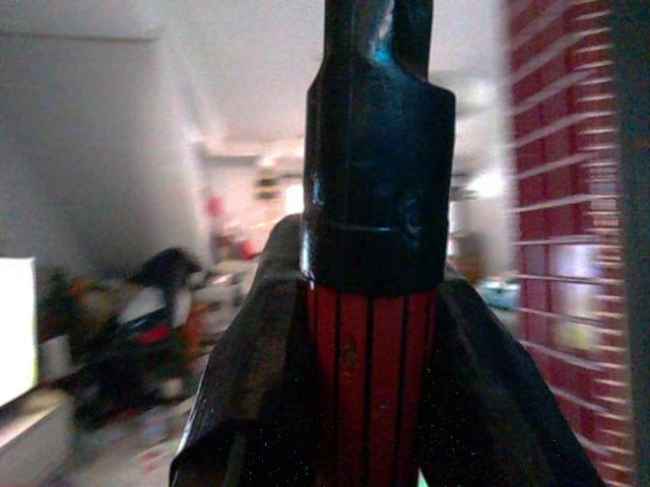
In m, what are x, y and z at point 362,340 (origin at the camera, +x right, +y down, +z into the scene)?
(0.005, 0.014, 0.060)

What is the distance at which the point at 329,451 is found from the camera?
6.6cm

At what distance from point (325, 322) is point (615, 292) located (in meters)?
0.483

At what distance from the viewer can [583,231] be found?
48.6cm

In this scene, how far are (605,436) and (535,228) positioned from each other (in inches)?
10.30

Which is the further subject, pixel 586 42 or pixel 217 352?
pixel 586 42

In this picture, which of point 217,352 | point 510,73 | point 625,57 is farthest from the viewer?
point 510,73

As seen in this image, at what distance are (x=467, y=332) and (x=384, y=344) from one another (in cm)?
1.2

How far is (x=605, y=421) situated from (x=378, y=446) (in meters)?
0.503

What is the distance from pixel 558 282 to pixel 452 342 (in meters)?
0.537

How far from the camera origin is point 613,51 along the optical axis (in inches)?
17.65

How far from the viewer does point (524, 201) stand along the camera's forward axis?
59.8cm

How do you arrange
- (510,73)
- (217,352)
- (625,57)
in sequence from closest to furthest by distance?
(217,352), (625,57), (510,73)

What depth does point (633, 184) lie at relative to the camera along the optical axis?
443mm

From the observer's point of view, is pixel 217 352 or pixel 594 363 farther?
pixel 594 363

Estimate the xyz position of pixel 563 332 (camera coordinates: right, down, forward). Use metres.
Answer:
(0.290, 0.109, 0.509)

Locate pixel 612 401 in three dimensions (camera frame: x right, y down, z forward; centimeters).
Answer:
(30.0, 16.5, 43.5)

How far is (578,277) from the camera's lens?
487mm

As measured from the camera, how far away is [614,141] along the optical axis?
1.497 ft

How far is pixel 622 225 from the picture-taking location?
0.444m

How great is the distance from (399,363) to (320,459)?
2.2cm

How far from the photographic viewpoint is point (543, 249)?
0.552m
